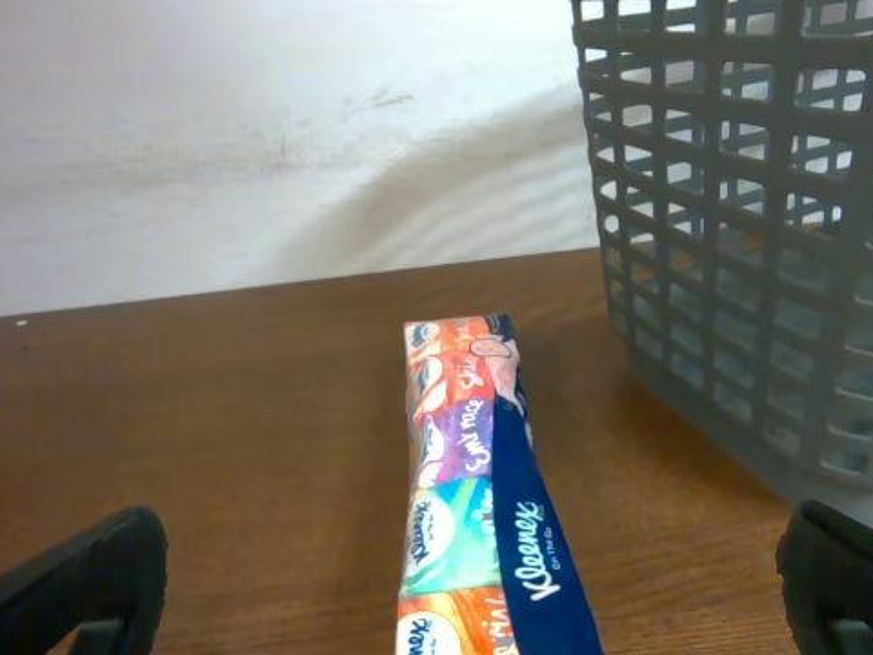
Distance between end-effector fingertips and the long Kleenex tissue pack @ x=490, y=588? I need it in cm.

14.2 cm

